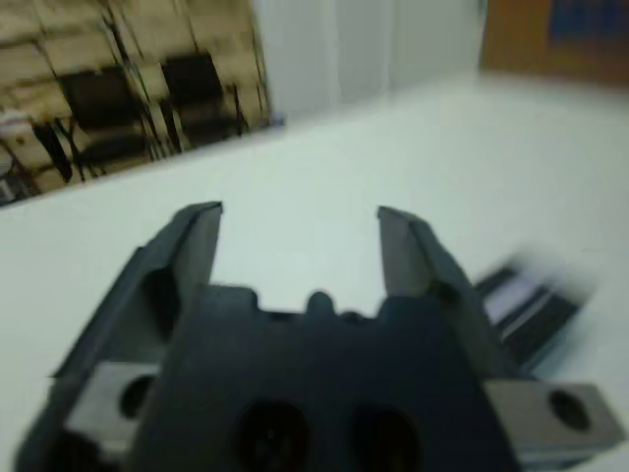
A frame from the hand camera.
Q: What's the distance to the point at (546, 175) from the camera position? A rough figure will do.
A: About 370 millimeters.
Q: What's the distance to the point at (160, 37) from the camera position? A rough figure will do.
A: About 2325 millimeters.
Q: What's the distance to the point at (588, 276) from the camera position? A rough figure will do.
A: About 230 millimeters.
